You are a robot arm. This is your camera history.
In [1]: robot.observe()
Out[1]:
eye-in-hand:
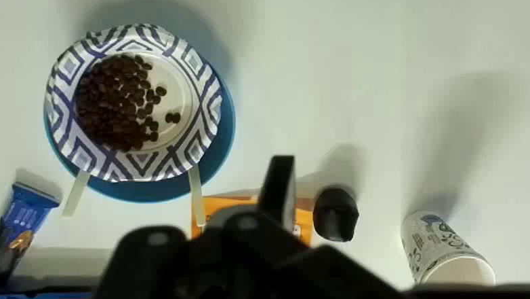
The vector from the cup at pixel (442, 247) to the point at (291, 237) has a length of 47.2 centimetres.
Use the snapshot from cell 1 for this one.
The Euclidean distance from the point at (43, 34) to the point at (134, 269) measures 49.3 centimetres.
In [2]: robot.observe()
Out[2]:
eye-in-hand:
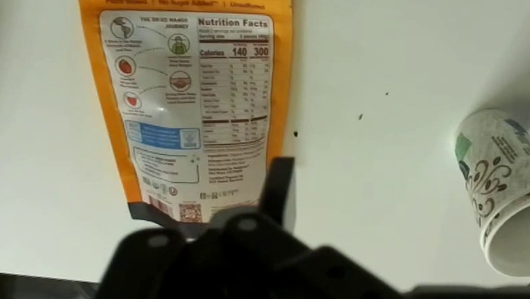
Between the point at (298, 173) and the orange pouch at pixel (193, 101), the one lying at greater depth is the point at (298, 173).
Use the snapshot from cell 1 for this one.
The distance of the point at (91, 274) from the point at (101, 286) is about 58.0 centimetres.
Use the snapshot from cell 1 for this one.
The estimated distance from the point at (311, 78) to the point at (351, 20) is 7.9 centimetres.
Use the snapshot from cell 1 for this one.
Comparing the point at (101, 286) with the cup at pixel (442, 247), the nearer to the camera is the point at (101, 286).
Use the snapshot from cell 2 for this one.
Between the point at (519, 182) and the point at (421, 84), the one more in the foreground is the point at (519, 182).
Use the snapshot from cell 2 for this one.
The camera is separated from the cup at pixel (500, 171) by 34.5 centimetres.
